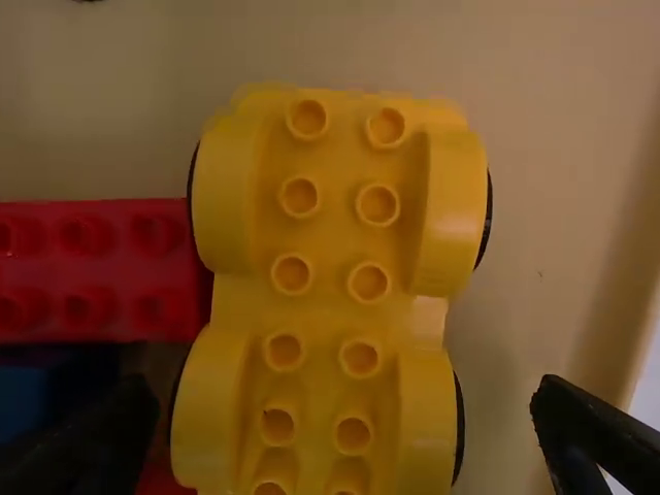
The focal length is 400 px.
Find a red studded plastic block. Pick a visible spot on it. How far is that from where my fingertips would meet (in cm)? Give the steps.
Where the fingertips would meet: pixel (340, 397), depth ≈ 9.5 cm
Red studded plastic block: pixel (94, 271), depth ≈ 8.6 cm
Forward = object depth − fingertip depth = 8.6 − 9.5 = -0.9 cm
Right of the fingertips ≈ -5.3 cm
Down from the fingertips ≈ -3.0 cm
Total distance = √(forward² + right² + down²) = √((-0.9)² + (-5.3)² + (-3.0)²) = 6.2 cm
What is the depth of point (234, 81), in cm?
10.5
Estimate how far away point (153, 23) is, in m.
0.105
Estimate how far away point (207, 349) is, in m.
0.081
